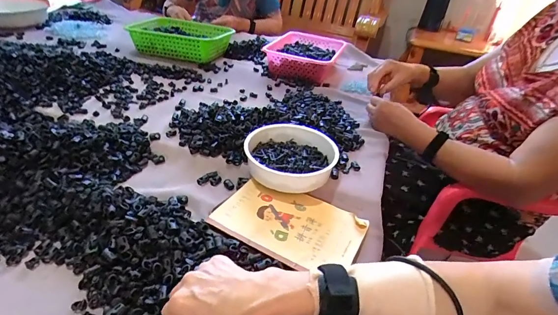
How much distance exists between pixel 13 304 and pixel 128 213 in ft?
0.486

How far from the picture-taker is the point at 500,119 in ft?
2.219

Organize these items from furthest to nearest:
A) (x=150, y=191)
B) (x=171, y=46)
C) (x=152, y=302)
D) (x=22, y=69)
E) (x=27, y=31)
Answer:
(x=27, y=31) → (x=171, y=46) → (x=22, y=69) → (x=150, y=191) → (x=152, y=302)

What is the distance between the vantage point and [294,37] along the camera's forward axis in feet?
3.918

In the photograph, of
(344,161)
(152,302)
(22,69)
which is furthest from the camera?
(22,69)

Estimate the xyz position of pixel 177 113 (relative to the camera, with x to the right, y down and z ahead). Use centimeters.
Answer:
(-21.8, -9.4, 69.0)

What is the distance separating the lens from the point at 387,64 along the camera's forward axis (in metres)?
0.797

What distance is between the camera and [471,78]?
0.897 metres

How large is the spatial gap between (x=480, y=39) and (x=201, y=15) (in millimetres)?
2036

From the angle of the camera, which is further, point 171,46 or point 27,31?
point 27,31

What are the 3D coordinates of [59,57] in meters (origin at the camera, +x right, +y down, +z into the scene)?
(-0.534, -0.242, 0.779)

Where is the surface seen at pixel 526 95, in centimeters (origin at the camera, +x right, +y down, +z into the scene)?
(48.2, -12.0, 62.5)

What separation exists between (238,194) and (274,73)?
57.3cm

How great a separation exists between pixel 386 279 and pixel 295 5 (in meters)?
2.743

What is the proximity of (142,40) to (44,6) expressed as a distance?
0.466m

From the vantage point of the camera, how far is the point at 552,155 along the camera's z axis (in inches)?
22.17

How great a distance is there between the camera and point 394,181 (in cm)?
78.9

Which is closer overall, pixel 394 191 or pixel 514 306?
pixel 514 306

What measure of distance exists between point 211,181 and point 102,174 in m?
0.179

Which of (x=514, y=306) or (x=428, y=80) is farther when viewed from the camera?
(x=428, y=80)

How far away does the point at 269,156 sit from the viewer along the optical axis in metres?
0.573

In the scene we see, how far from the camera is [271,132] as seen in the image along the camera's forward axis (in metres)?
0.618

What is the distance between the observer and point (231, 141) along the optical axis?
0.609m
